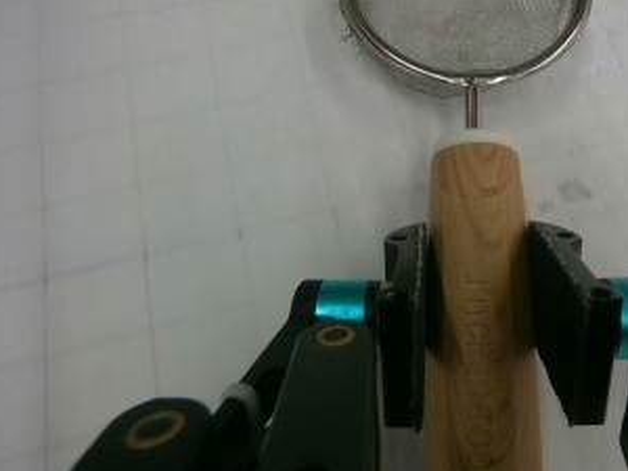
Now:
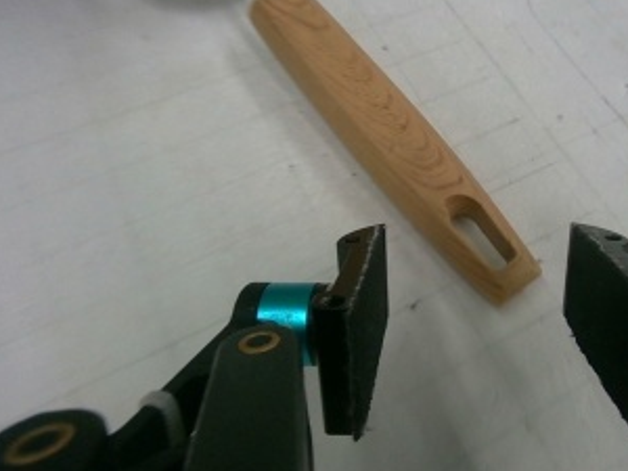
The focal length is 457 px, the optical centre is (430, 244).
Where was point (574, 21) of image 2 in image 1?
out of view
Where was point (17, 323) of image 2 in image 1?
[285, 140]
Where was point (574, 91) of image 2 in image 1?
out of view
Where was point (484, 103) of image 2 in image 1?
out of view
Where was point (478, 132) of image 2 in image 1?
out of view
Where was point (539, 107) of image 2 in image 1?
out of view
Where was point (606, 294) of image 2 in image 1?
on the gripper
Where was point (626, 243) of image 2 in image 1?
on the gripper
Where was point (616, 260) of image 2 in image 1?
on the gripper
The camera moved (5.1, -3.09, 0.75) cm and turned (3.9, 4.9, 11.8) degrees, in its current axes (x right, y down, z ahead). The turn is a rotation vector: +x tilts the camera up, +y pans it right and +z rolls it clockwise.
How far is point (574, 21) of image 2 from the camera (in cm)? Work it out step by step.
Same point in image 1: out of view, so can't triangulate
Depth ~ 16.9 cm
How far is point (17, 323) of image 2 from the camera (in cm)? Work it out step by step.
Same point in image 1: (285, 140)
Lens distortion: small
With the camera's turn undone = (285, 140) rotated by (-3.9, -4.9, -11.8) degrees = (227, 206)
Parallax in x = 227 - 17 = 210 px
Pixels from centre = 227 - 430 = -203 px
Depth = (focal length * move right - pixels from centre * move ahead) / parallax = (457 * 5.1 - (-203) * 0.75) / 210 = (2330.7 - (-152.25)) / 210 = 2482.95 / 210 = 11.8 cm
